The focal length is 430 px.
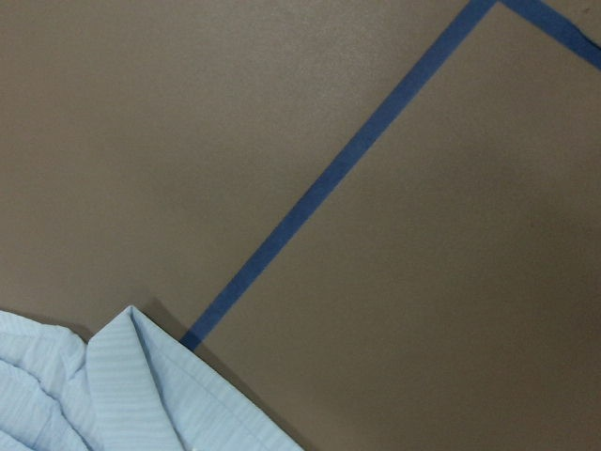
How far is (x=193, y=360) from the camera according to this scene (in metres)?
0.24

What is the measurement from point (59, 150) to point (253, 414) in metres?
0.20

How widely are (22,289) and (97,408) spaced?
0.09 metres

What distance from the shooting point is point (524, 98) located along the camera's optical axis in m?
0.20

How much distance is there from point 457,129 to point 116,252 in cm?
19.8

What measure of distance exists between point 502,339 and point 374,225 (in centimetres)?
7.7

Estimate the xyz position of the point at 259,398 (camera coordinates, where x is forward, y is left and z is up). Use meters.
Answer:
(0.227, 0.022, -0.092)

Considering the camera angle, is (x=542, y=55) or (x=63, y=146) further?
(x=63, y=146)

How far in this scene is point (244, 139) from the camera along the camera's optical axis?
0.760ft

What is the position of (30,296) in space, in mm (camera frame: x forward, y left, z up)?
(274, 171, -46)

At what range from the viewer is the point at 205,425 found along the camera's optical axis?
23.5 centimetres

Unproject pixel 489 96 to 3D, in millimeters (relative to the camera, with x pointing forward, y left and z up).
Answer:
(200, -87, 59)

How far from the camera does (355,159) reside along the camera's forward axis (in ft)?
0.71

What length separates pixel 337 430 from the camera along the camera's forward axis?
0.21 m

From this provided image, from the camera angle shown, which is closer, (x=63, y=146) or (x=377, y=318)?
(x=377, y=318)

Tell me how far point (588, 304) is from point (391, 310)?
0.08m

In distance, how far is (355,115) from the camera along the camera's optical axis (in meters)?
0.22

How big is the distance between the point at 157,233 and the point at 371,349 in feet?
0.44

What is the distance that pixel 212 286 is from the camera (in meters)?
0.23

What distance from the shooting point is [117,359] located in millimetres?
247
